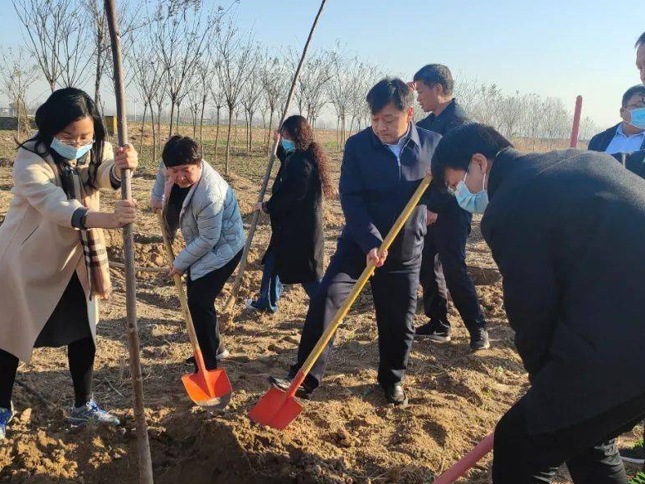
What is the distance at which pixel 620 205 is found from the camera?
1.63 metres

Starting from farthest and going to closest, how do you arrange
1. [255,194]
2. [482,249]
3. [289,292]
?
[255,194] → [482,249] → [289,292]

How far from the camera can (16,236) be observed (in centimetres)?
262

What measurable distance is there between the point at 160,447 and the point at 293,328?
2212 millimetres

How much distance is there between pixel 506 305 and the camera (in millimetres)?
1774

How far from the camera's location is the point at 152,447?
9.38ft

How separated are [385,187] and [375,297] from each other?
62 cm

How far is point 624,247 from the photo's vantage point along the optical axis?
1.61 m

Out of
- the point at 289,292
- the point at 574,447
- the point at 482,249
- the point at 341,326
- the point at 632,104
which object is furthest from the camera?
the point at 482,249

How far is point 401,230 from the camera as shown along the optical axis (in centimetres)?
326

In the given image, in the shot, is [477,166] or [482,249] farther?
[482,249]

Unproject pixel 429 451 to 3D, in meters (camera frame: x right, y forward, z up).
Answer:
(0.53, 3.02, -1.04)

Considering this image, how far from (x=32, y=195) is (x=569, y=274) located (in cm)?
209

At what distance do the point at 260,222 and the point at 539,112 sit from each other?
47070 mm

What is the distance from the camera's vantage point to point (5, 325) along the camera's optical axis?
2.65 metres

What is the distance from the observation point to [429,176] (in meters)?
2.80

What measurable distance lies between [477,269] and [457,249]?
97.7 inches

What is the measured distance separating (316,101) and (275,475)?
23.4 m

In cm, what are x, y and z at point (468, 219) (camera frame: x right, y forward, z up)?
(103, 430, 16)

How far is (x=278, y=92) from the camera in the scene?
22971 mm

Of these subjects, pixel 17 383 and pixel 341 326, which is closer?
pixel 17 383

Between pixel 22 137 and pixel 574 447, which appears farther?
pixel 22 137

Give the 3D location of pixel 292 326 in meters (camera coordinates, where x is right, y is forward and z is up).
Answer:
(-0.25, 5.04, -0.71)
